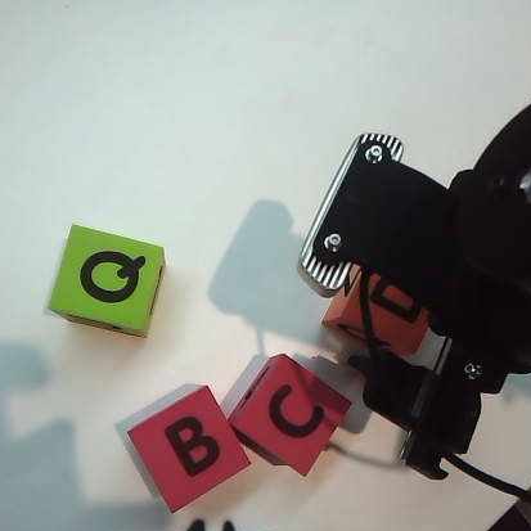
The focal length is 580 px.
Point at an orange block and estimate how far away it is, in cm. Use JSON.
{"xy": [399, 318], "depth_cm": 33.3}
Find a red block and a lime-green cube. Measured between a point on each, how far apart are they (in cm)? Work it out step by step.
Red block: pixel (187, 444), depth ≈ 32.1 cm
Lime-green cube: pixel (109, 275), depth ≈ 32.7 cm
Offset in the image plane ≈ 10.3 cm
Depth offset = 32.7 - 32.1 = 0.6 cm
Distance = sqrt(offset in the image plane^2 + depth offset^2) = sqrt(10.3^2 + 0.6^2) = 10.3 cm
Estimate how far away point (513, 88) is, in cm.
43.7
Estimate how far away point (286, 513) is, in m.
0.373
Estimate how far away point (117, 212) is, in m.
0.382
